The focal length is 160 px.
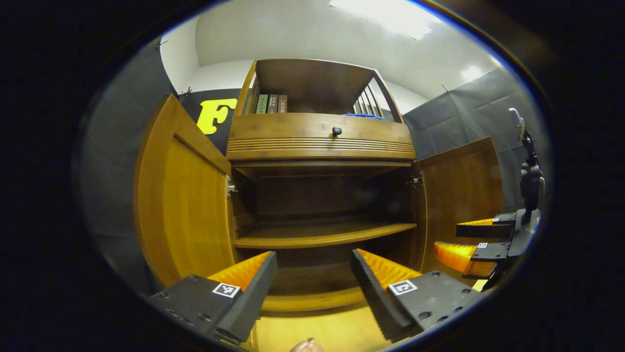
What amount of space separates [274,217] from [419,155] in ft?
4.285

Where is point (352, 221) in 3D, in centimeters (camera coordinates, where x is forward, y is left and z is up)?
(64.9, -18.7, -21.9)

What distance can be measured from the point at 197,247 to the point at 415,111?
1.724 meters

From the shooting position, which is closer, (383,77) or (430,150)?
(430,150)

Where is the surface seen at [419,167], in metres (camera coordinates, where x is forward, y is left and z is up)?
(0.404, -0.343, 0.038)

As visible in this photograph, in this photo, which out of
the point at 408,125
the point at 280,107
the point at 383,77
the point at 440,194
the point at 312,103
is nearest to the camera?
the point at 440,194

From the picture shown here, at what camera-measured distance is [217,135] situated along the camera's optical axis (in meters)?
0.767

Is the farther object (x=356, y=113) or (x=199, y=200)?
(x=356, y=113)

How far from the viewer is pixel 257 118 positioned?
1.273 feet

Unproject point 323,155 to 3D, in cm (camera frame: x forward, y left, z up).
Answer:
(38.3, -3.2, 6.5)

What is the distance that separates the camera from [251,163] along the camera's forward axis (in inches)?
14.63

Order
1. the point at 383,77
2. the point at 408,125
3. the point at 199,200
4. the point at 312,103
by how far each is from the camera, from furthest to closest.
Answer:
the point at 383,77 > the point at 408,125 > the point at 312,103 > the point at 199,200

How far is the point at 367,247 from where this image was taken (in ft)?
2.392

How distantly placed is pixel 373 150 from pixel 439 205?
26.8cm

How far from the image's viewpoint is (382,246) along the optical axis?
0.605 metres

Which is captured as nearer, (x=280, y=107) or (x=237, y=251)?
(x=237, y=251)

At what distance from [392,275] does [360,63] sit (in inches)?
91.95

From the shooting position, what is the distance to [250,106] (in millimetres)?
550

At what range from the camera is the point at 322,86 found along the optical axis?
2.326 ft

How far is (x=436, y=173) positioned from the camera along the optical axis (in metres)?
0.339

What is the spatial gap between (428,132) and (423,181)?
104.2 cm

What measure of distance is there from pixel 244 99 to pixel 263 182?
1.383ft

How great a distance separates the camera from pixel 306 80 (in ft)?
2.155
